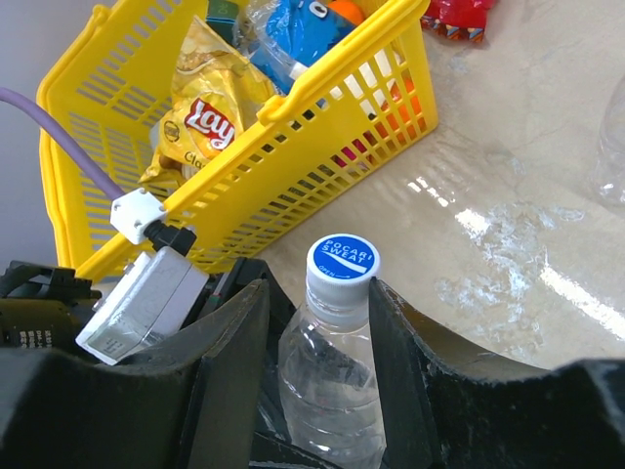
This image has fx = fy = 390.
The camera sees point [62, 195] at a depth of 45 cm.
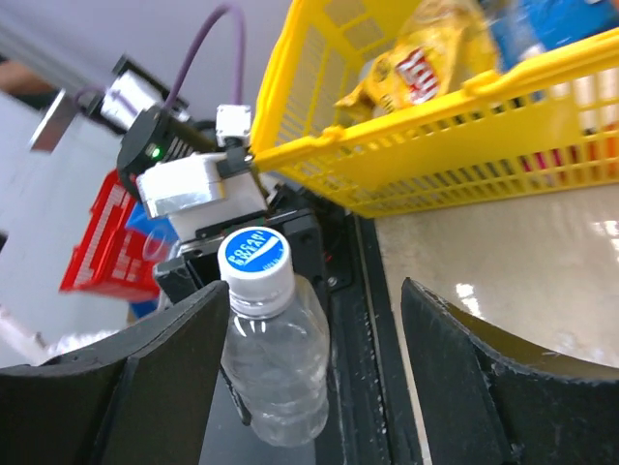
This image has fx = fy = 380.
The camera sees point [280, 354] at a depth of 19 cm.
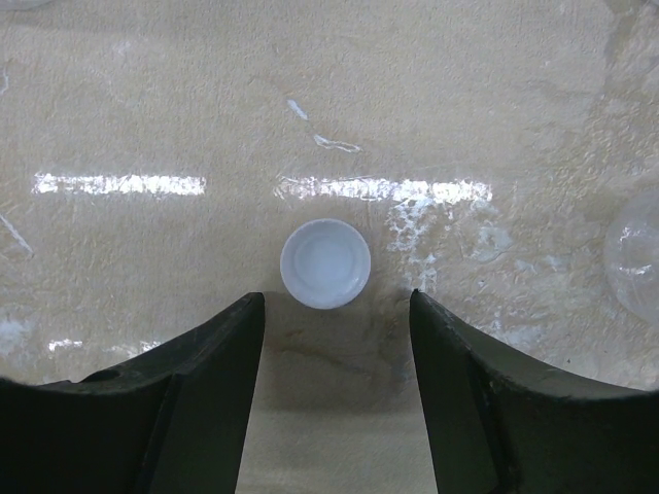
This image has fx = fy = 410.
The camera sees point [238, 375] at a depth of 12 cm.
